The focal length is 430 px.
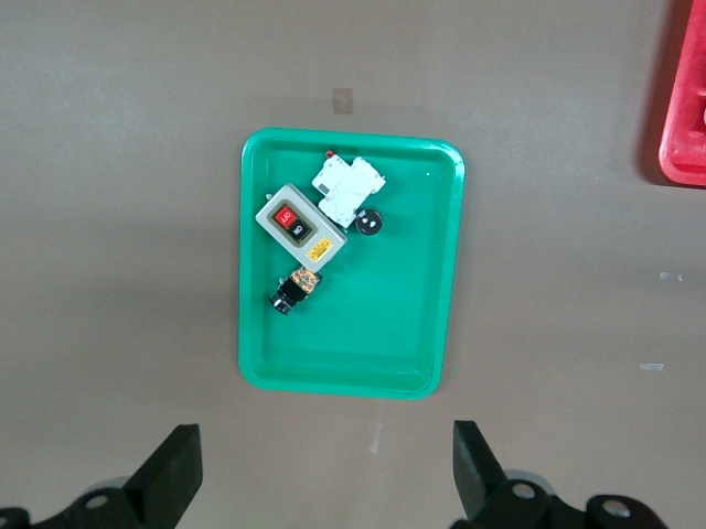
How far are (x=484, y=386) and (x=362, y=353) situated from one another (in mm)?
176

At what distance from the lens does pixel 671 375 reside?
0.58 meters

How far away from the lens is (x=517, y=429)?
601 millimetres

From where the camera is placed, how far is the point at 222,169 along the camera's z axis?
53.1 centimetres

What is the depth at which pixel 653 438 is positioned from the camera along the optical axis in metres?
0.60

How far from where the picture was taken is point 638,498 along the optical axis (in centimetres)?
62.2

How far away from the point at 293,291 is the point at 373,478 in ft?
1.02

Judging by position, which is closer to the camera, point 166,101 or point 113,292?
point 166,101

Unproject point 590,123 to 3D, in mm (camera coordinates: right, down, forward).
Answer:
(283, -176, 512)

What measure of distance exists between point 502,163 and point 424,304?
20.2cm

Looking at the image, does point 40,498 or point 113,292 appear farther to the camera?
point 40,498

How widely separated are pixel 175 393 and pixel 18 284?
25.5 centimetres

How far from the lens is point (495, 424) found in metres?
0.60

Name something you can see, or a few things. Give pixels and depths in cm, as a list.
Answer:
- green tray (430, 330): 55.7 cm

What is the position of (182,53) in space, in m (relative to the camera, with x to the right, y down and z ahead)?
(-0.206, -0.256, 0.503)

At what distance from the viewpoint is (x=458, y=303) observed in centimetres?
56.3

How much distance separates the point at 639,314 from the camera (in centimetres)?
56.2

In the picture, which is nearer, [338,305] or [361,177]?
[361,177]
